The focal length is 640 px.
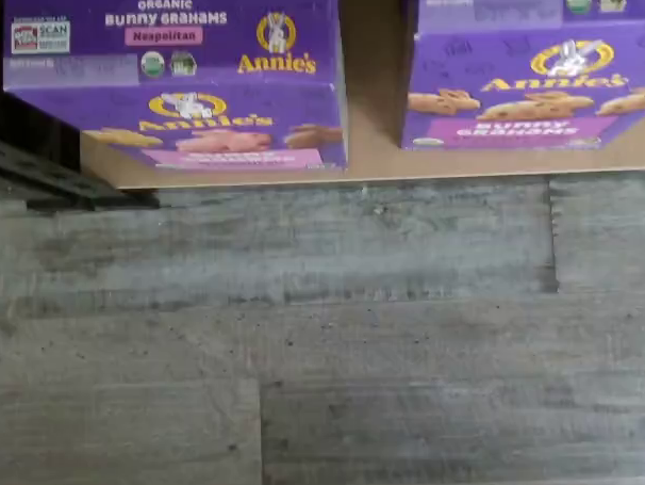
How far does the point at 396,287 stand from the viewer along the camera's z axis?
518 millimetres

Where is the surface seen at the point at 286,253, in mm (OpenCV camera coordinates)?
(-29, 9, 529)

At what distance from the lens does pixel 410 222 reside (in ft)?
1.714

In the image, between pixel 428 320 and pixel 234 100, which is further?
pixel 428 320

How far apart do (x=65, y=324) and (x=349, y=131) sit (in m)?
0.287

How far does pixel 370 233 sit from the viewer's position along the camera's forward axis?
1.721 ft

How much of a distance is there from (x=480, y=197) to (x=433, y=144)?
0.344ft

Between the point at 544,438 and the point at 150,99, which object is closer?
the point at 150,99

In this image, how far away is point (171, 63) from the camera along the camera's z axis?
264 millimetres

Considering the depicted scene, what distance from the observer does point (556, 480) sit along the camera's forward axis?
0.490 metres

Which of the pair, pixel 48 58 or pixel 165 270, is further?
pixel 165 270

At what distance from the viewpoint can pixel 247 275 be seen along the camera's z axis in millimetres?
531

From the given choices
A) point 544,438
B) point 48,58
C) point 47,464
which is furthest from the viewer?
point 47,464

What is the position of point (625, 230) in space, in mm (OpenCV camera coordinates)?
(240, -9, 506)

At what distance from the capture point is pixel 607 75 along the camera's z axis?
30.0 centimetres

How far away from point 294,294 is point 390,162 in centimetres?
14.0

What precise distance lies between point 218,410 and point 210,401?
1.0 cm

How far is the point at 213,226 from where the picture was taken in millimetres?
538

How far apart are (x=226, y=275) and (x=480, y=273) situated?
0.682 ft

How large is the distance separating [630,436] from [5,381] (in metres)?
0.503

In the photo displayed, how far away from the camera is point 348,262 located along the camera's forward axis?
20.61 inches

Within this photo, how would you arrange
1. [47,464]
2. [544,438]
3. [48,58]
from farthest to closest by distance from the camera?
[47,464] > [544,438] > [48,58]

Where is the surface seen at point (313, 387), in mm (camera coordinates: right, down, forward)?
(-7, 117, 515)
